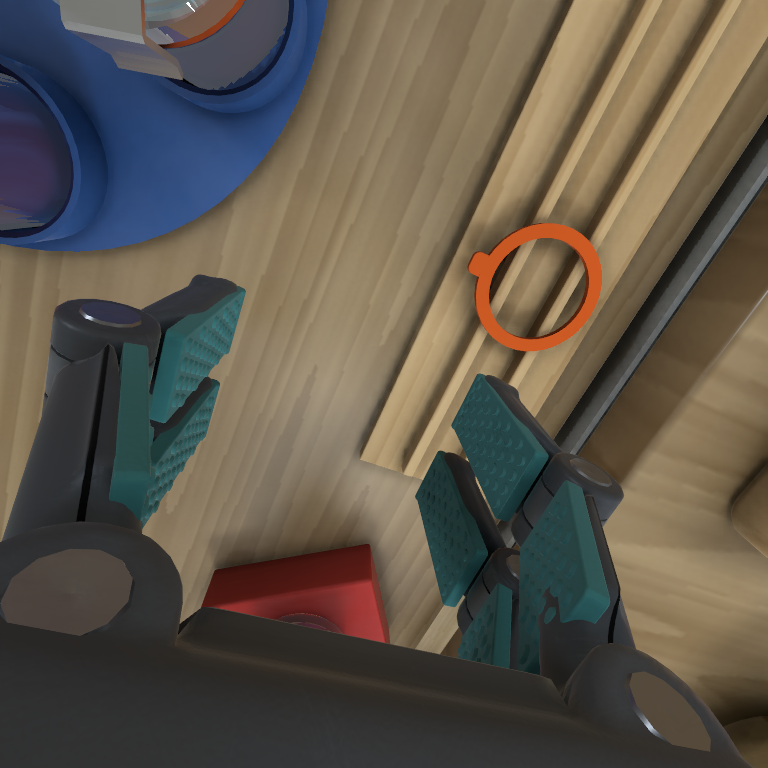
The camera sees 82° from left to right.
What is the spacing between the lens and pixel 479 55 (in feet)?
0.595

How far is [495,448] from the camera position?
0.115m

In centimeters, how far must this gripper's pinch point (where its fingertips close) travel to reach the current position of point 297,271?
10.9

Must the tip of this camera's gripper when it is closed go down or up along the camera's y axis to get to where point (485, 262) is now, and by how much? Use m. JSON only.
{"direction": "up", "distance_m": 0.065}

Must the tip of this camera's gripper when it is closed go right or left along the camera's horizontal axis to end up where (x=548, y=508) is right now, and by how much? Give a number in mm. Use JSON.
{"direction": "right", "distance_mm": 47}

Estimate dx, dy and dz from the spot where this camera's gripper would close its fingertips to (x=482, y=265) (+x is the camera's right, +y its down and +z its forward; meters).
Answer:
(0.056, -0.064, 0.067)

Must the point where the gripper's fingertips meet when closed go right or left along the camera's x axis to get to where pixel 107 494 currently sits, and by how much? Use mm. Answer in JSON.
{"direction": "left", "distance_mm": 17}

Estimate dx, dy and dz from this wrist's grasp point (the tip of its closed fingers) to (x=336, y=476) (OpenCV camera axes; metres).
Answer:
(-0.015, 0.042, 0.130)

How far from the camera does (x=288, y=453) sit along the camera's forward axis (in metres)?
0.250

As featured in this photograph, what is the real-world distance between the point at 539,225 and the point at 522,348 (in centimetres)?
5.6

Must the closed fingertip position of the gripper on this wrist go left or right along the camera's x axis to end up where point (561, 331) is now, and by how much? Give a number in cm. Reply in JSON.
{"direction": "right", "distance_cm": 9.7}

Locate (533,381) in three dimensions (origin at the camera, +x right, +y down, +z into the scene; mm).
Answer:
(79, -1, 233)

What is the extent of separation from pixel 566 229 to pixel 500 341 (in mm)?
55

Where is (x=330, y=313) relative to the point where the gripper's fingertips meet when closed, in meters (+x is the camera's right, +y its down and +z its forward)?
(-0.014, -0.047, 0.092)

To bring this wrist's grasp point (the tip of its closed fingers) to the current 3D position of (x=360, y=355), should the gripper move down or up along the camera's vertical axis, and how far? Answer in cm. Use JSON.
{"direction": "up", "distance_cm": 2.6}

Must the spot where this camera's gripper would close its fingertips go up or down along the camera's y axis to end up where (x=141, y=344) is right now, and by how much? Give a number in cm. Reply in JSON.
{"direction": "up", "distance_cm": 1.8}

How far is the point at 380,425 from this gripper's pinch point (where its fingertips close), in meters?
0.111

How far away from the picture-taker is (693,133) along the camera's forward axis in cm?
19.1

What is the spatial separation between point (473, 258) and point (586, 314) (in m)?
0.061

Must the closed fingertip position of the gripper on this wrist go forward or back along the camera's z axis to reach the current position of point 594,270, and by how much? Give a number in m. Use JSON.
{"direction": "forward", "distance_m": 0.071}
